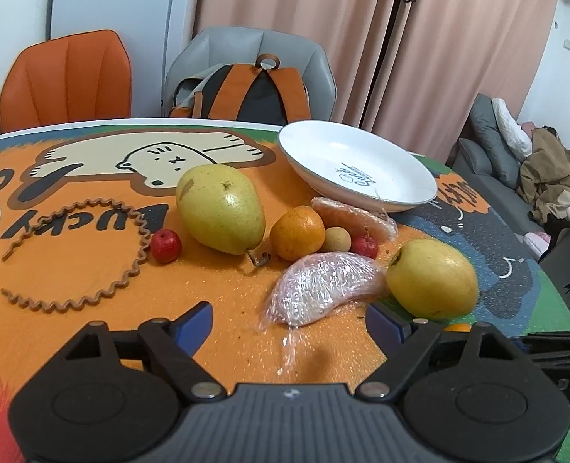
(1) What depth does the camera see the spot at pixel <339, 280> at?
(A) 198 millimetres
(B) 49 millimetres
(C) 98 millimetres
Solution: A
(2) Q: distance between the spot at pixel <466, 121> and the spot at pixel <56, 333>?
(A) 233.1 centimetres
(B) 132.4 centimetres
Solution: A
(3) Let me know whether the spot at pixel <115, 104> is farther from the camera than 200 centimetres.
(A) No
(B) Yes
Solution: A
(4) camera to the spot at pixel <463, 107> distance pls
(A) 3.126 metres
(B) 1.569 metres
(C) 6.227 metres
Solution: B
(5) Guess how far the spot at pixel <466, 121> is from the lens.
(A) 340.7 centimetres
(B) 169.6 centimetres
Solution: B
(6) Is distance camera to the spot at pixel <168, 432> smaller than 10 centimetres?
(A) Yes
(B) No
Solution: A
